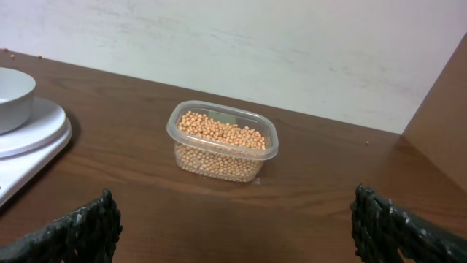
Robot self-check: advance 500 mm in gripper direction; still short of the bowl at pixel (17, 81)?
Nope
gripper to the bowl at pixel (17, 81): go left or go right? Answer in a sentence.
For the bowl at pixel (17, 81), it's left.
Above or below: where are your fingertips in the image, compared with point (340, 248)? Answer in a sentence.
The fingertips appear above point (340, 248) in the image.
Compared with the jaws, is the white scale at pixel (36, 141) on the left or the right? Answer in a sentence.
Pretty sure it's left.
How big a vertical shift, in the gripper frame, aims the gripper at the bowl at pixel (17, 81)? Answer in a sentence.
Jog 2 mm up.
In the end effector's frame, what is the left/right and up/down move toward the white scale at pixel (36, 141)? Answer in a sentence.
Go 233 mm left and 57 mm down.
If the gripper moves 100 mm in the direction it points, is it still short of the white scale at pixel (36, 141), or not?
Yep
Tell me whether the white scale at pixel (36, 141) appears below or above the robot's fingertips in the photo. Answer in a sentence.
In the photo, the white scale at pixel (36, 141) is above the robot's fingertips.
